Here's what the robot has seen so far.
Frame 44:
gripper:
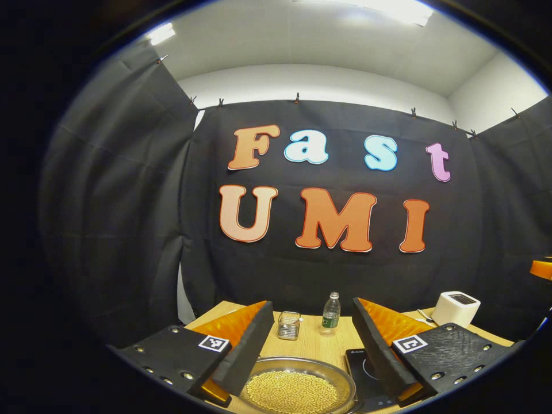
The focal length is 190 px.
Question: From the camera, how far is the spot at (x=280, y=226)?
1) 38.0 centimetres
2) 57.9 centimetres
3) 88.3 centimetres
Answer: 3) 88.3 centimetres

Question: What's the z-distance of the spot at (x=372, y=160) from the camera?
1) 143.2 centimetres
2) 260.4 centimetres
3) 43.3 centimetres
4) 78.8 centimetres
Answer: 4) 78.8 centimetres

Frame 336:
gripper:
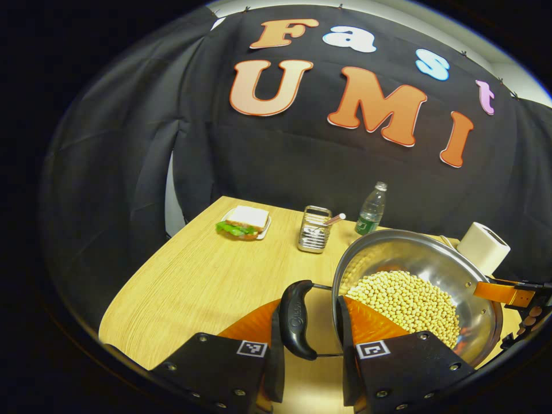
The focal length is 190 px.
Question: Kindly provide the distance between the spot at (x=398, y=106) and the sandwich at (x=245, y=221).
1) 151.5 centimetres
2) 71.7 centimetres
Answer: 2) 71.7 centimetres

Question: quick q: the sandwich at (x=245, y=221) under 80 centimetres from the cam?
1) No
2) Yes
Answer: 2) Yes

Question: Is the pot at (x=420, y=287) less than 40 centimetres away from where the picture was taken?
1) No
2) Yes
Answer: 2) Yes

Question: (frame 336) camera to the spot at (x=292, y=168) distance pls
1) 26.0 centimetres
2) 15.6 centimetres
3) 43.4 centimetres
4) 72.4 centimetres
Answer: 4) 72.4 centimetres

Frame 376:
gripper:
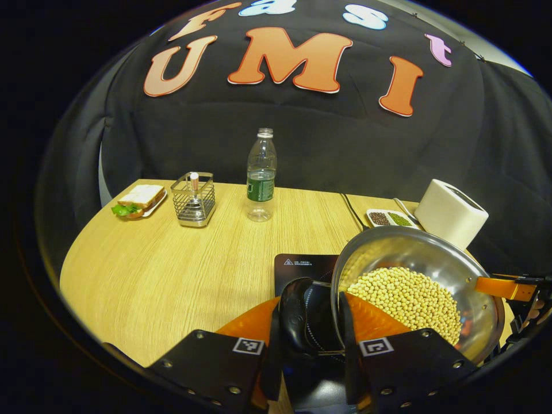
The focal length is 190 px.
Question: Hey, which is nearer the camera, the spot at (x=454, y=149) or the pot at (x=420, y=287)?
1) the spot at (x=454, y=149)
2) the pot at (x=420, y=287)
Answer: 2) the pot at (x=420, y=287)

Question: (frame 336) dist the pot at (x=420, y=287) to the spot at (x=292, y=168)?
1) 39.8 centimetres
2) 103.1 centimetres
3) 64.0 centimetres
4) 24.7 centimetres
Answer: 3) 64.0 centimetres

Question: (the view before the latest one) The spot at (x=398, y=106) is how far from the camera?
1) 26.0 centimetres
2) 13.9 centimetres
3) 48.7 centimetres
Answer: 3) 48.7 centimetres

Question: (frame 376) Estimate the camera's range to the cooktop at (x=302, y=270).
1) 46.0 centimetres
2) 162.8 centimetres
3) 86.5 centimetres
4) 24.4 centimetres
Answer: 4) 24.4 centimetres

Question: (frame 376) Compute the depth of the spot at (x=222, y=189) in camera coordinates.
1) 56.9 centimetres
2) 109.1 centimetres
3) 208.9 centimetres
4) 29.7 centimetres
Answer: 1) 56.9 centimetres

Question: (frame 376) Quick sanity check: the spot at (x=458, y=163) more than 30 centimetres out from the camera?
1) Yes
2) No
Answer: 1) Yes

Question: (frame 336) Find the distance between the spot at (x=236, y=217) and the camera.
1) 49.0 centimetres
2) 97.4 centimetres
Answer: 1) 49.0 centimetres

